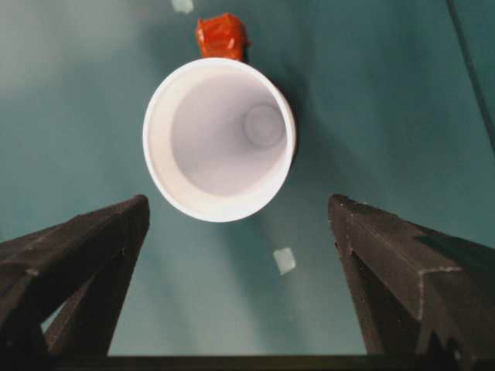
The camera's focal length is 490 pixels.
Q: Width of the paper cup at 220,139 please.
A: 7.9 centimeters
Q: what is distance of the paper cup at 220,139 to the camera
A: 29.9 centimeters
